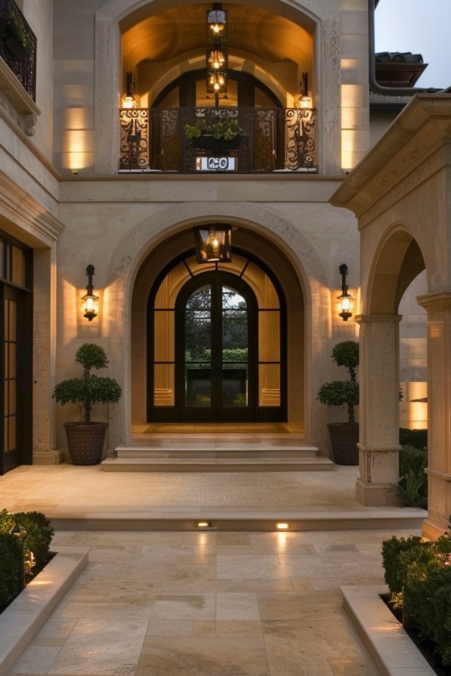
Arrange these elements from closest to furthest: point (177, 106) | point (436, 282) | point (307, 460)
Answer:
point (436, 282), point (307, 460), point (177, 106)

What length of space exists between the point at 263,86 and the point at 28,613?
13.9 m

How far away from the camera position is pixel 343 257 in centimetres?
1427

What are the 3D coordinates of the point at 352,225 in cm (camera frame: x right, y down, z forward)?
(221, -196, 1433)

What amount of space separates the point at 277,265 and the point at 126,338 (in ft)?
17.4

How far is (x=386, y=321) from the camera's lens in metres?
9.98

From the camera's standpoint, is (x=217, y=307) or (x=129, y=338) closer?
(x=129, y=338)

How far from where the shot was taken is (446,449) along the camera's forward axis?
7.20 metres

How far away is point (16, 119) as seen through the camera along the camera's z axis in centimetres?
1174

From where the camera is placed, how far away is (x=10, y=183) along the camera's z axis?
10.8m

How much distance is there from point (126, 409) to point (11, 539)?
7868mm

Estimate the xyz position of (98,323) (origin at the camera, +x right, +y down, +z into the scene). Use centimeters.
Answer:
(-221, -26, 1426)

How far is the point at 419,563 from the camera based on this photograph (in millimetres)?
5550

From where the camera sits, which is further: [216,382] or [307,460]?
[216,382]

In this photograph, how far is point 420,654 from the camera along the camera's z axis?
489 cm

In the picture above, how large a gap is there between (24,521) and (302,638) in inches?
110

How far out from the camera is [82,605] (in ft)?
20.6

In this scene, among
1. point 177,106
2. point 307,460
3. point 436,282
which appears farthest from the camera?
point 177,106

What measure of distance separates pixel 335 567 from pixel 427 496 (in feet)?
8.92

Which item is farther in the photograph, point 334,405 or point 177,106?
point 177,106

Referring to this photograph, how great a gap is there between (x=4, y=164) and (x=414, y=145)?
18.5 feet

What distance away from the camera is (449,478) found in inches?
279

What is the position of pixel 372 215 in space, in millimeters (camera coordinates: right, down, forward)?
(1731, -1445, 9664)
